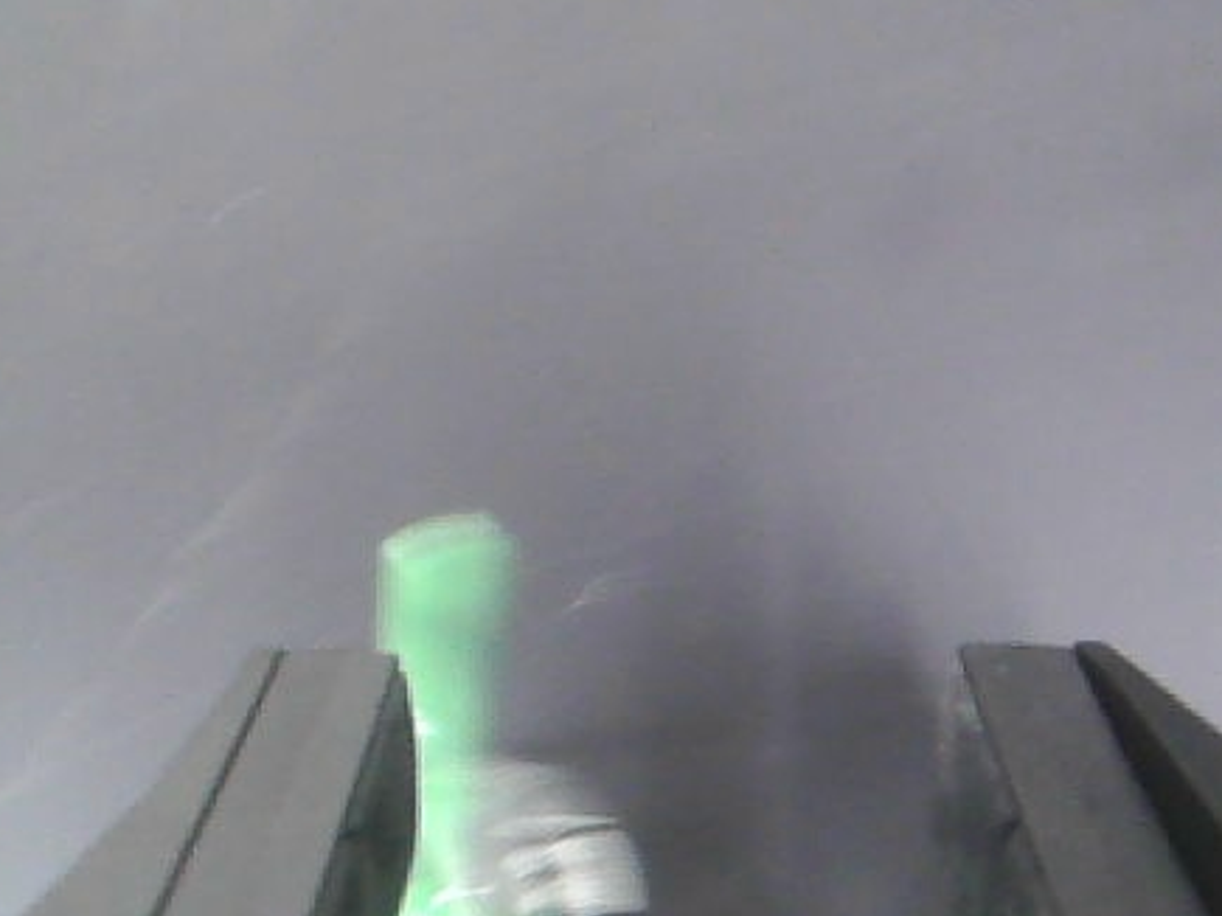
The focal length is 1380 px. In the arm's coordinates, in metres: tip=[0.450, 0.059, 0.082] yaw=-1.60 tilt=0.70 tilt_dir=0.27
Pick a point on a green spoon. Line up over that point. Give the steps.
Green spoon: pixel (445, 625)
Spot straight below the gripper: (804, 756)
Offset right in the picture ≈ -0.058 m
Offset up in the picture ≈ 0.020 m
Picture right, in the arm's axes = (cos(yaw), sin(yaw)) = (cos(-1.60), sin(-1.60)) = (-0.029, -1.000)
Picture up, in the arm's axes = (-sin(yaw), cos(yaw)) = (1.000, -0.029)
Move = offset right × picture right + offset up × picture up = -0.058 × (-0.029, -1.000) + 0.020 × (1.000, -0.029) = (0.022, 0.057) m
Goal = tip + move = (0.450, 0.059) + (0.022, 0.057) = (0.472, 0.116) m
Distance to move = √(0.022² + 0.057²) = 0.061 m
Lined up already (within 0.02 m)? 0.061 ≥ 0.02, so no
